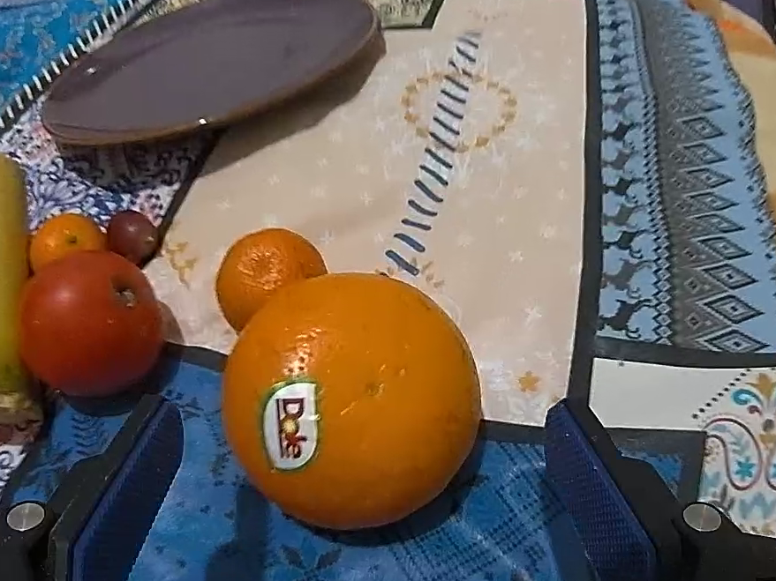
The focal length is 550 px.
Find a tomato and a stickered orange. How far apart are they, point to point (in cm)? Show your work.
Tomato: at (90, 324), depth ≈ 14.8 cm
Stickered orange: at (355, 398), depth ≈ 11.6 cm
Gap in the image plane ≈ 8.0 cm
Depth gap = 14.8 − 11.6 = 3.2 cm
Straight-line distance = √(gap in the image plane² + depth gap²) = √(8.0² + 3.2²) = 8.6 cm
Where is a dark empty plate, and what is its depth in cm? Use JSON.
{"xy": [218, 63], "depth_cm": 29.3}
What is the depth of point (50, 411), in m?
0.167
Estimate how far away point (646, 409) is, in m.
0.145
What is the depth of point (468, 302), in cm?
17.9
